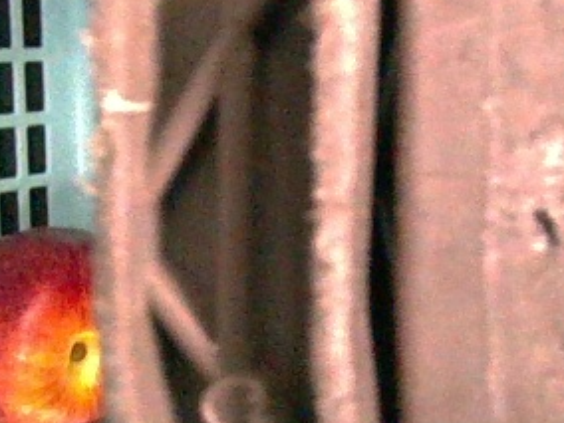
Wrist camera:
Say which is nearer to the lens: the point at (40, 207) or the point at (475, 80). The point at (475, 80)
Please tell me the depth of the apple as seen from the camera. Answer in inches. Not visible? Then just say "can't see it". 12.1 inches
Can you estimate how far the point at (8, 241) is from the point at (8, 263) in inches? 0.6 inches
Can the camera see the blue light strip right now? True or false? False
